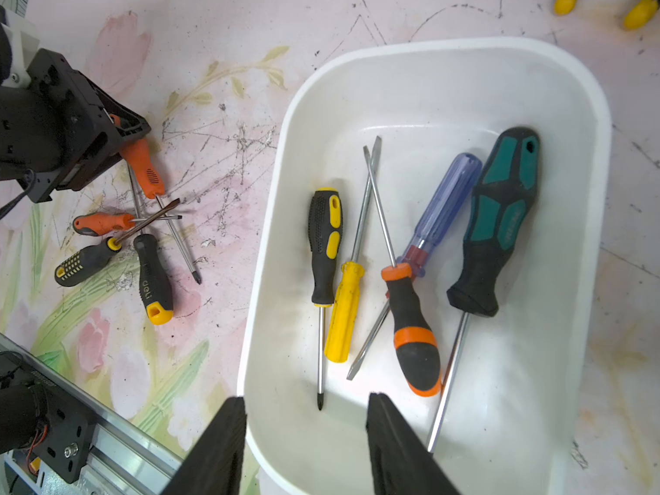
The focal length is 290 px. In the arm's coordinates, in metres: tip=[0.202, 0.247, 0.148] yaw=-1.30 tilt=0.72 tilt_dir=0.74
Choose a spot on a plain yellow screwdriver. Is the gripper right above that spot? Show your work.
Plain yellow screwdriver: at (346, 307)
Where the gripper would land: (368, 348)
Error right in the picture ≈ -0.014 m
Error up in the picture ≈ 0.027 m
Picture right, in the arm's axes = (cos(yaw), sin(yaw)) = (cos(-1.30), sin(-1.30)) = (0.267, -0.964)
Picture up, in the arm's axes = (-sin(yaw), cos(yaw)) = (0.964, 0.267)
Move = error right · picture right + error up · picture up = -0.014 · (0.267, -0.964) + 0.027 · (0.964, 0.267) = (0.022, 0.021) m
Target = tip + move = (0.202, 0.247) + (0.022, 0.021) = (0.224, 0.268) m
Distance to move = √(0.022² + 0.021²) = 0.030 m
Lined up (within 0.02 m)? 0.030 ≥ 0.02, so no
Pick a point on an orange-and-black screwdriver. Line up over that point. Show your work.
Orange-and-black screwdriver: at (415, 343)
Where the gripper would land: (368, 348)
Error right in the picture ≈ 0.032 m
Error up in the picture ≈ 0.008 m
Picture right, in the arm's axes = (cos(yaw), sin(yaw)) = (cos(-1.30), sin(-1.30)) = (0.267, -0.964)
Picture up, in the arm's axes = (-sin(yaw), cos(yaw)) = (0.964, 0.267)
Move = error right · picture right + error up · picture up = 0.032 · (0.267, -0.964) + 0.008 · (0.964, 0.267) = (0.016, -0.029) m
Target = tip + move = (0.202, 0.247) + (0.016, -0.029) = (0.218, 0.218) m
Distance to move = √(0.016² + (-0.029)²) = 0.033 m
Lined up before moving (within 0.02 m)? 0.033 ≥ 0.02, so no
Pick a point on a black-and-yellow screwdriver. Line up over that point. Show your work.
Black-and-yellow screwdriver: at (85, 263)
Where the gripper would land: (368, 348)
Error right in the picture ≈ -0.300 m
Error up in the picture ≈ 0.065 m
Picture right, in the arm's axes = (cos(yaw), sin(yaw)) = (cos(-1.30), sin(-1.30)) = (0.267, -0.964)
Picture up, in the arm's axes = (-sin(yaw), cos(yaw)) = (0.964, 0.267)
Move = error right · picture right + error up · picture up = -0.300 · (0.267, -0.964) + 0.065 · (0.964, 0.267) = (-0.017, 0.307) m
Target = tip + move = (0.202, 0.247) + (-0.017, 0.307) = (0.185, 0.554) m
Distance to move = √((-0.017)² + 0.307²) = 0.307 m
Lined up before moving (within 0.02 m)? 0.307 ≥ 0.02, so no
